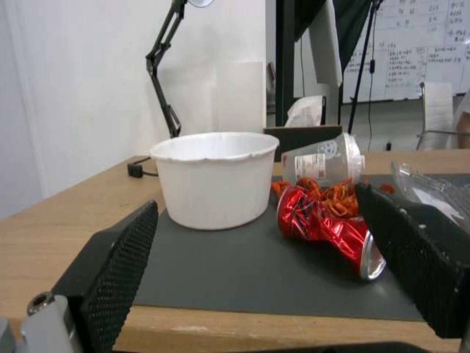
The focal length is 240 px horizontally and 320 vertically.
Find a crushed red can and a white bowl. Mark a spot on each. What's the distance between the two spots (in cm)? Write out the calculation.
Crushed red can: at (328, 230), depth ≈ 25.6 cm
White bowl: at (216, 178), depth ≈ 33.5 cm
Gap across the image ≈ 13.3 cm
Depth gap = 33.5 − 25.6 = 7.9 cm
Distance = √(gap across the image² + depth gap²) = √(13.3² + 7.9²) = 15.5 cm
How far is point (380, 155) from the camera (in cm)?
75.0
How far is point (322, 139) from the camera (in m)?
0.71
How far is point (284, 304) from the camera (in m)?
0.23
